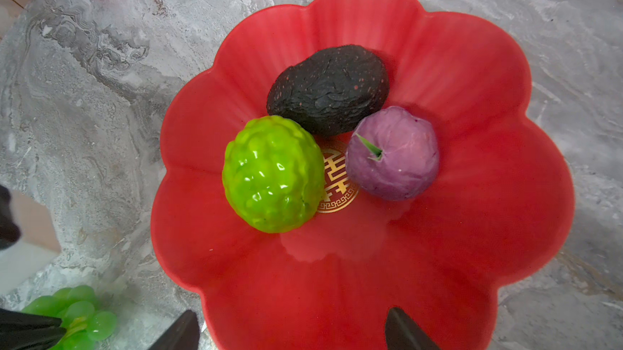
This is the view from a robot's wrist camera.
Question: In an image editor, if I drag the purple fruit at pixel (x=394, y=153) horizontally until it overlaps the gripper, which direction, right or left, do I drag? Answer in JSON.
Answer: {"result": "left"}

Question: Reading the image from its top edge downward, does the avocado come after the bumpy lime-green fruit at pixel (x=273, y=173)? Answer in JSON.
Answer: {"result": "no"}

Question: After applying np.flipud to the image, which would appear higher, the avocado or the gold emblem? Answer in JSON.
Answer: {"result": "the gold emblem"}

